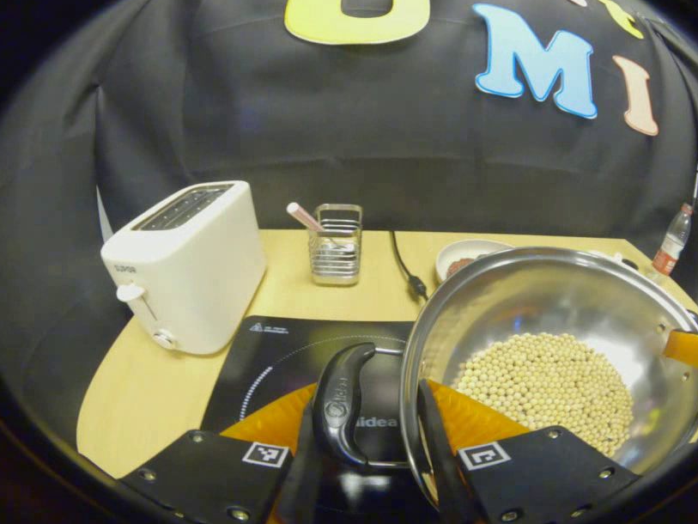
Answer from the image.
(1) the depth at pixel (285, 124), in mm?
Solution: around 485 millimetres
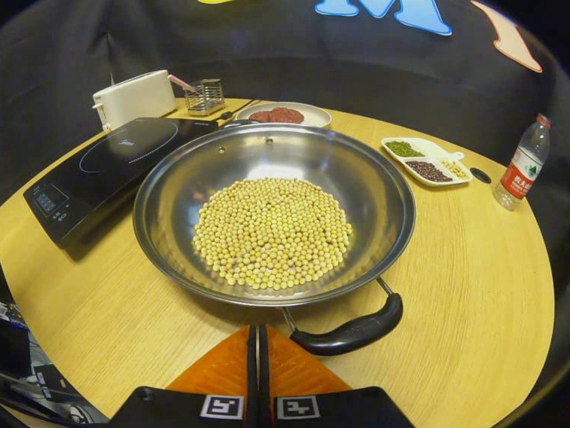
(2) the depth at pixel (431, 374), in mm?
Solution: around 139 millimetres
